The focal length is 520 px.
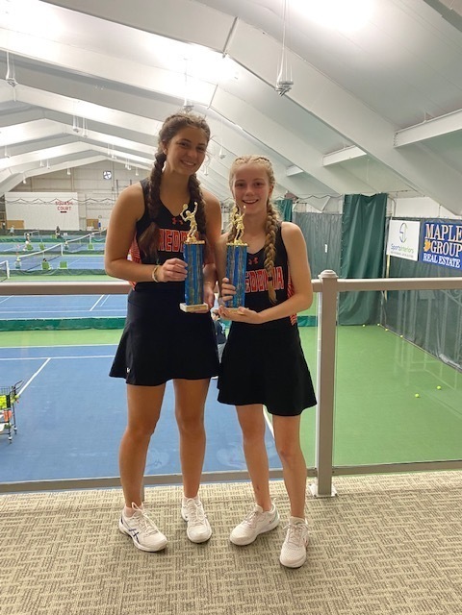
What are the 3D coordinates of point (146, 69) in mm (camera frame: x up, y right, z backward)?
(3275, -1158, -7102)

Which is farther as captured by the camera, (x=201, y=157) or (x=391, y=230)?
(x=391, y=230)

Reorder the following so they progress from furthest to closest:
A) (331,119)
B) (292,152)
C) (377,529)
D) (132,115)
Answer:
(132,115) → (292,152) → (331,119) → (377,529)

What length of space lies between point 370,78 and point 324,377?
3913 mm

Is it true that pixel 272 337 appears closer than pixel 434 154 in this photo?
Yes

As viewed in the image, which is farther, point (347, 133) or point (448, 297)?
point (347, 133)

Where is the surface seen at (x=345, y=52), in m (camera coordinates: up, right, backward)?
(2.27, 1.02, -4.60)

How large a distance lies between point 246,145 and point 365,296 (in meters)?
4.53

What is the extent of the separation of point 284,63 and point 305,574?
4.74 m

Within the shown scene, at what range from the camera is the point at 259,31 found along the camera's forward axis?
16.1ft

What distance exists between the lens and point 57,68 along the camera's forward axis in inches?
332

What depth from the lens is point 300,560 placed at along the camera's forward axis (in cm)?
171

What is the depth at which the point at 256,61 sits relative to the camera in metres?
5.13

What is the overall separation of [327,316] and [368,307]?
5.70m

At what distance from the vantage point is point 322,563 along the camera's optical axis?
5.70ft

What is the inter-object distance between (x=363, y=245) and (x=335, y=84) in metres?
4.59

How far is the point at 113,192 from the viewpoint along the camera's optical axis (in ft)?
88.6

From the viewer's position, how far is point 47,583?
5.37 feet

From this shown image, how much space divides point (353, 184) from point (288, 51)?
5.08 meters

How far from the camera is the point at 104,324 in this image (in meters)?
7.14

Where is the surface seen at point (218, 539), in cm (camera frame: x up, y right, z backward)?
(-84, -4, -186)

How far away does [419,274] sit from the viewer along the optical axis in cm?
847

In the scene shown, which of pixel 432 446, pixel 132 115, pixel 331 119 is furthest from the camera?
pixel 132 115
